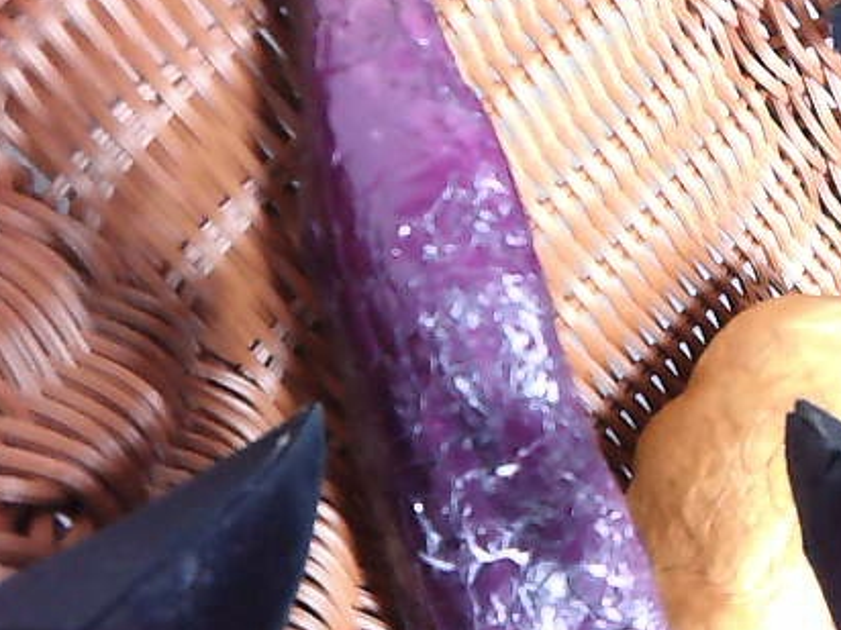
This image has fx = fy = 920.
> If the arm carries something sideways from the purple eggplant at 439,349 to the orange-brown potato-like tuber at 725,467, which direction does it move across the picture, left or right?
Right
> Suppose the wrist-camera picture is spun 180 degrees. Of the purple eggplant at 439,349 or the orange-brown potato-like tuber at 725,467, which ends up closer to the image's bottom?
The purple eggplant
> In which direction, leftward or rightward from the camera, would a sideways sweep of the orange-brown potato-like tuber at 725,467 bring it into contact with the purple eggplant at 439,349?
Leftward
